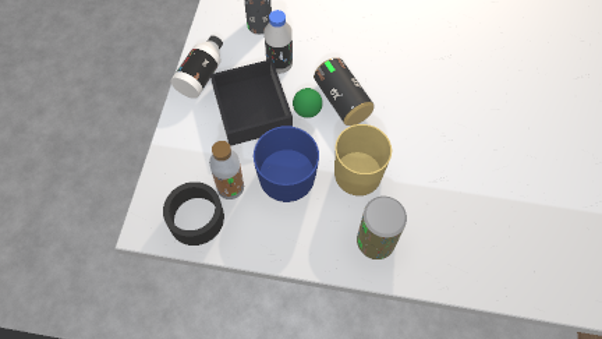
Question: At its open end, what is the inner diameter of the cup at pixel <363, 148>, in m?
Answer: approx. 0.09 metres

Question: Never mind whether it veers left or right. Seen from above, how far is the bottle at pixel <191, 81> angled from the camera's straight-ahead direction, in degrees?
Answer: approx. 24 degrees

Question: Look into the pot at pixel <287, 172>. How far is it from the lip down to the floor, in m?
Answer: approx. 0.08 metres

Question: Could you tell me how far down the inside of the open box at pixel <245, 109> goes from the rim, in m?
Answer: approx. 0.04 metres

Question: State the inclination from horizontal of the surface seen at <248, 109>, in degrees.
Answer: approx. 0 degrees

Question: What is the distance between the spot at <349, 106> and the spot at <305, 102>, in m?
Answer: approx. 0.08 metres

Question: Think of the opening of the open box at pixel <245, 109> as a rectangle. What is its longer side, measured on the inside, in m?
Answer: approx. 0.12 metres

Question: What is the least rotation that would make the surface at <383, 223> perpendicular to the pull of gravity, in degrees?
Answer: approx. 0 degrees

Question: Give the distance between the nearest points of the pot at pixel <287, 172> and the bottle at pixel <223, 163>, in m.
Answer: approx. 0.02 metres

